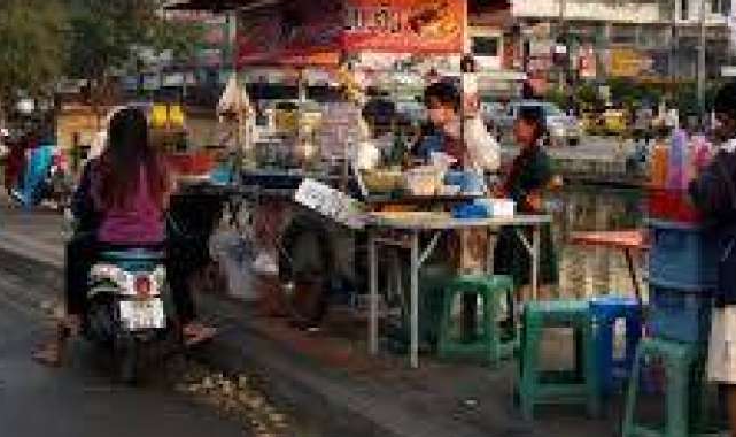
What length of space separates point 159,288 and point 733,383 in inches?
162

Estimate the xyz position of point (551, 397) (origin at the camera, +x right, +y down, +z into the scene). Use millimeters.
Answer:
(910, 884, 7316)

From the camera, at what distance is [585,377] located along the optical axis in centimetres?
743

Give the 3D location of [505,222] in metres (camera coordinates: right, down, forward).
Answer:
(0.81, 0.02, 8.72)

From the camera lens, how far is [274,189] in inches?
413

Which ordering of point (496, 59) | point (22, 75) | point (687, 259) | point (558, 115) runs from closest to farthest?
point (687, 259) < point (496, 59) < point (22, 75) < point (558, 115)

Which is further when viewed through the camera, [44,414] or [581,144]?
[581,144]

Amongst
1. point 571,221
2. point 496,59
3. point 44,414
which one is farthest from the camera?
point 571,221

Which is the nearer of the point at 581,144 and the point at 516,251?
the point at 516,251

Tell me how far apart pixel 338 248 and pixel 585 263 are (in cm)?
575

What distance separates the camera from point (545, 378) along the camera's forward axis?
7.52 metres

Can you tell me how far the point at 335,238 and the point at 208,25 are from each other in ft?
137

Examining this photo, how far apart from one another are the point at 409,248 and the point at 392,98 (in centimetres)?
230

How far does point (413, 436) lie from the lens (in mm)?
6921

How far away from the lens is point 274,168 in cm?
1078

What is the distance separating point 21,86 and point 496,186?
2336 centimetres

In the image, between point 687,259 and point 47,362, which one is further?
point 47,362

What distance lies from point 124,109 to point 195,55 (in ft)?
130

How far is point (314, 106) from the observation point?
10.8 m

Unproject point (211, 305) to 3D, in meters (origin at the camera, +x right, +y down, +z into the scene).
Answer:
(-1.19, 0.66, 11.33)

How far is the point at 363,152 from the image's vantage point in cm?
947

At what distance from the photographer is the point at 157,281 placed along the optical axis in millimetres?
9050

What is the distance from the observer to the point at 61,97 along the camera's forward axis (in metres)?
27.2
